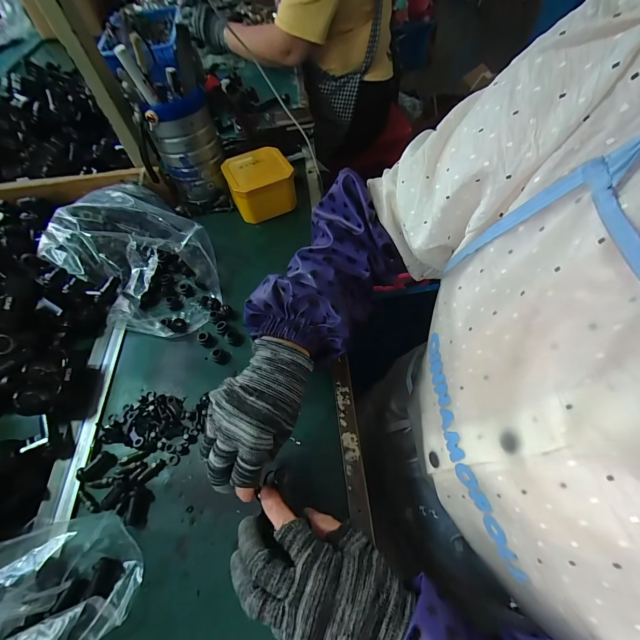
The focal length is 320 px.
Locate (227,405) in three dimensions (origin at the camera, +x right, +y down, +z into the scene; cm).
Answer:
(-7.0, 6.5, 24.0)

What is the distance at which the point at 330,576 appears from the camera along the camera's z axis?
209mm

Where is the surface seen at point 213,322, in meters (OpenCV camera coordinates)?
(-0.140, 0.003, 0.420)

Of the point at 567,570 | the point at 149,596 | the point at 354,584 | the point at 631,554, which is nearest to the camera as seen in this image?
the point at 631,554

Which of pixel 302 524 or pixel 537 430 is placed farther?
pixel 302 524

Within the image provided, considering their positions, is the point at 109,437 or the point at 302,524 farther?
the point at 109,437

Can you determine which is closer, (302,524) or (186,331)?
(302,524)

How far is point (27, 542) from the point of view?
0.266m

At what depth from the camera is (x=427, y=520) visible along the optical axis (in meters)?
0.328

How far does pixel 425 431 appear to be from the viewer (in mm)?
271

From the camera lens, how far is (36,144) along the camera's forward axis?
1.795ft

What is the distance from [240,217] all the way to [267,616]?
0.502 m

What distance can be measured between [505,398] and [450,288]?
0.091 m

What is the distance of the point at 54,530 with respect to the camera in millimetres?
272

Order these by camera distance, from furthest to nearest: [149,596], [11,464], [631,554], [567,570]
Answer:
[11,464], [149,596], [567,570], [631,554]

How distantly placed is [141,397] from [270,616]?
263 millimetres

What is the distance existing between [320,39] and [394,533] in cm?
106.4

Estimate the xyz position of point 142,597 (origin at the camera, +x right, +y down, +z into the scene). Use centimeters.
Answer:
(-15.3, 23.9, 27.4)

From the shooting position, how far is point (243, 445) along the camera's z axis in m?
0.233

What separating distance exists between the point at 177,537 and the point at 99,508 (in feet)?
0.293

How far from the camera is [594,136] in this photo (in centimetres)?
16.4

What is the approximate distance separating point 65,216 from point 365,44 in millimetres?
863

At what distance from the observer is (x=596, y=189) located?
0.520 feet
